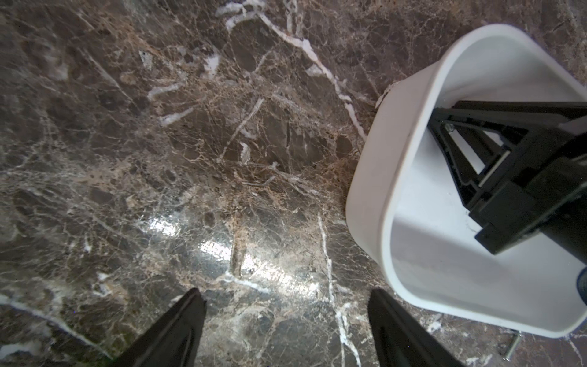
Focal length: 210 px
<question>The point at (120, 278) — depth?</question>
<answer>Roughly 14.7 centimetres from the viewpoint.</answer>
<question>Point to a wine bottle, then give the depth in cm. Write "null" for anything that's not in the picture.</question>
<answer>null</answer>
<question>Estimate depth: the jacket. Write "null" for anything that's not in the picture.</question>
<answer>null</answer>
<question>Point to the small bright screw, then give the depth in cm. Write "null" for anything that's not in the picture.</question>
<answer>(511, 347), 26.9 centimetres</answer>
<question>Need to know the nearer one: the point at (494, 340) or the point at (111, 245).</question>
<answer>I'd say the point at (111, 245).</answer>
